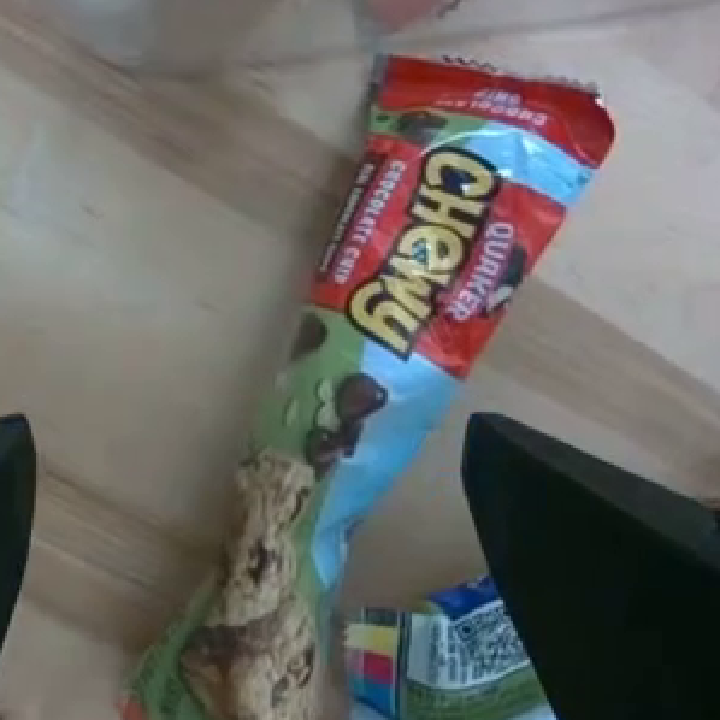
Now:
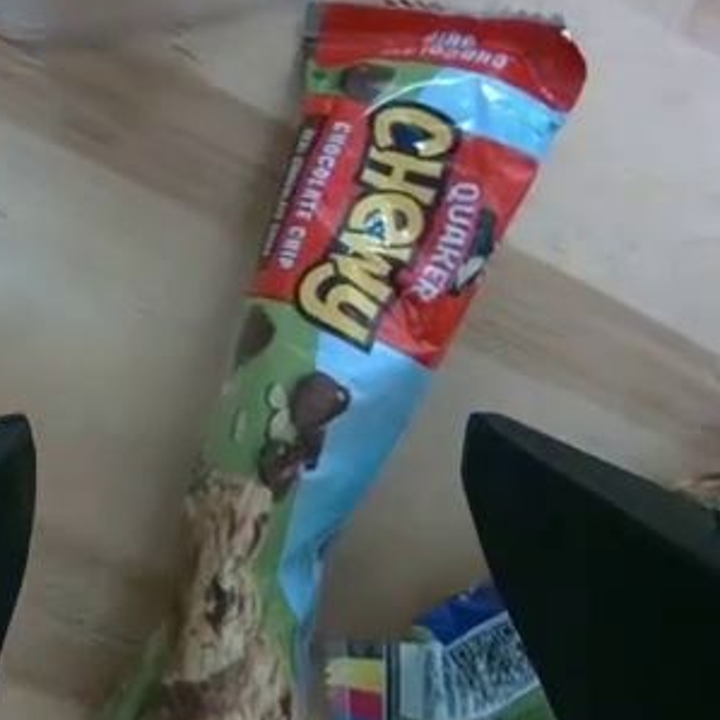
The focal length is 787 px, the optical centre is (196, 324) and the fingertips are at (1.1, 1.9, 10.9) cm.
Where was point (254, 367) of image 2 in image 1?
[306, 363]
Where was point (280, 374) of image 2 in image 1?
[329, 372]
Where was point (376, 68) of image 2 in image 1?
[432, 116]
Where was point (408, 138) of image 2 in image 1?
[454, 180]
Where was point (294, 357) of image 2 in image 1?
[342, 359]
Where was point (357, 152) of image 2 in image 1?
[409, 188]
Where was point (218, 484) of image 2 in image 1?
[268, 460]
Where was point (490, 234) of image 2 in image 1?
[519, 268]
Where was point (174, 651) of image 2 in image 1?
[218, 599]
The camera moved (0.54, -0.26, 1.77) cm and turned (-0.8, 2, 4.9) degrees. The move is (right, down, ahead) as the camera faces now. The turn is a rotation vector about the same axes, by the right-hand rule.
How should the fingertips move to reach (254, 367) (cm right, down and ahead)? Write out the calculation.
In image 1: (306, 363)
Lens distortion: small
Corrected for the turn = (306, 363) rotated by (0.8, -2, -4.9) degrees = (281, 344)
Disparity in x = 281 - 254 = 27 px
Pixels from centre = 281 - 196 = 85 px
Depth = (focal length * move right - pixels from centre * move ahead) / disparity = (787 * 0.54 - 85 * 1.77) / 27 = (424.98 - 150.45) / 27 = 274.53 / 27 = 10.2 cm
Right of the camera = (x - centre x) * depth / focal length = (254 - 196) * 10.2 / 787 = 0.8 cm
Down from the camera = (y - centre y) * depth / focal length = (367 - 324) * 10.2 / 787 = 0.6 cm
Offset = (right, down, depth) - fingertips = (0.8, 0.6, 10.2) - (1.1, 1.9, 10.9) = (-0.3, -1.3, -0.7) cm
Would the fingertips close on that exact spot? maybe
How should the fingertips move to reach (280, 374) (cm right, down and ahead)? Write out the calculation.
In image 1: (329, 372)
Lens distortion: small
Corrected for the turn = (329, 372) rotated by (0.8, -2, -4.9) degrees = (304, 350)
Disparity in x = 304 - 280 = 24 px
Pixels from centre = 304 - 196 = 108 px
Depth = (focal length * move right - pixels from centre * move ahead) / disparity = (787 * 0.54 - 108 * 1.77) / 24 = (424.98 - 191.16) / 24 = 233.82 / 24 = 9.7 cm
Right of the camera = (x - centre x) * depth / focal length = (280 - 196) * 9.7 / 787 = 1.0 cm
Down from the camera = (y - centre y) * depth / focal length = (374 - 324) * 9.7 / 787 = 0.6 cm
Offset = (right, down, depth) - fingertips = (1.0, 0.6, 9.7) - (1.1, 1.9, 10.9) = (-0.1, -1.3, -1.2) cm
Would the fingertips close on that exact spot? maybe
